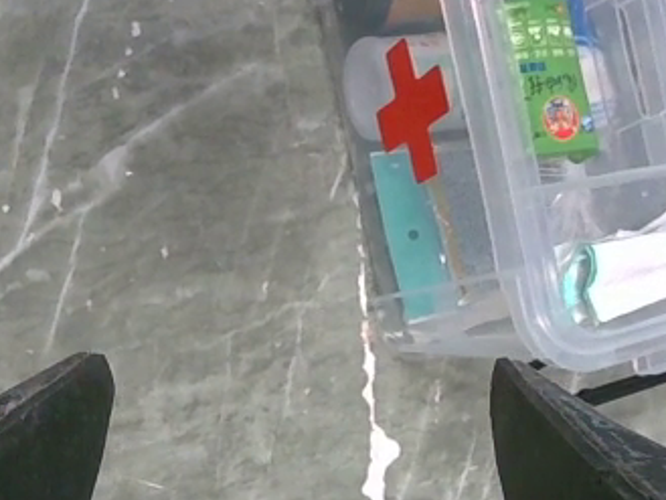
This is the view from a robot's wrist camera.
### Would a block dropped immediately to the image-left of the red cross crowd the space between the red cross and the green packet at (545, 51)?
no

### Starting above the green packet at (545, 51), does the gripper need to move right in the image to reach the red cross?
no

